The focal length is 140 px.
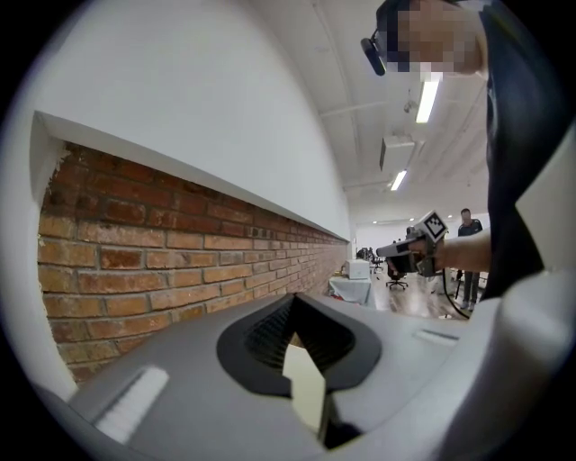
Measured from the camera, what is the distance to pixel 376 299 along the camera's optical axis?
2555 millimetres

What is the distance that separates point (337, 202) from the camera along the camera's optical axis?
2247 millimetres

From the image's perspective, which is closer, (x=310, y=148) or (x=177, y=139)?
(x=177, y=139)

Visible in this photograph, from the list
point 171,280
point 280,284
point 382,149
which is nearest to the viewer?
point 171,280

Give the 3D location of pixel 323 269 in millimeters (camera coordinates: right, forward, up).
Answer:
(431, 1699, -534)

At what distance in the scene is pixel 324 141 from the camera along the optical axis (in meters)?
1.686

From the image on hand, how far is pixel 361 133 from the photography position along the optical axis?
6.762ft

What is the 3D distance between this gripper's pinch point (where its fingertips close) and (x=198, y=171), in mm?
338

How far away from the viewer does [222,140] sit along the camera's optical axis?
309 mm

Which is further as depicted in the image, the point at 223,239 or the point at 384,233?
the point at 384,233

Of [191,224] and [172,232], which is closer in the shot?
[172,232]

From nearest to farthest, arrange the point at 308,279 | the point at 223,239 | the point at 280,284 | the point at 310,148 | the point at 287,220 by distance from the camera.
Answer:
the point at 223,239
the point at 280,284
the point at 287,220
the point at 310,148
the point at 308,279

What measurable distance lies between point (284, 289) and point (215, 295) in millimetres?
500

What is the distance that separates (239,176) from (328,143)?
2.164 meters

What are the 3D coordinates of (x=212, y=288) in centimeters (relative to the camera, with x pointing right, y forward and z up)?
(-27.3, 41.6, -21.1)

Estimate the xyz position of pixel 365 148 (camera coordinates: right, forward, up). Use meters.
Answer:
(1.623, 2.442, 1.743)

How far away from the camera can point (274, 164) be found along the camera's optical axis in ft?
1.784

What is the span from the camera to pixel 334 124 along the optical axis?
181.9cm

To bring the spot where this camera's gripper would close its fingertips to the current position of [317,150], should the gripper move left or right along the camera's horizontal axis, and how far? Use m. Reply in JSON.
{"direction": "right", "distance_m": 0.260}

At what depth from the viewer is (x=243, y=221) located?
0.576 m

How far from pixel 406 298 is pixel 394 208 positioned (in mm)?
3118

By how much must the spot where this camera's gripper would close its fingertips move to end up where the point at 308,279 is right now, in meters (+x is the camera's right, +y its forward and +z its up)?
(0.157, 1.101, -0.421)

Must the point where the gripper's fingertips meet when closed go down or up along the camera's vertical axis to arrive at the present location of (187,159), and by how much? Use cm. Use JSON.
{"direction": "up", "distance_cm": 20.3}

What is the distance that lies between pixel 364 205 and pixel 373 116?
135.86 inches

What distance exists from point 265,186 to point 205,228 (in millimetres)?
260

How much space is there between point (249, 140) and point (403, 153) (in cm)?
273.1

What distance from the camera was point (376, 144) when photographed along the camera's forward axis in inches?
89.45
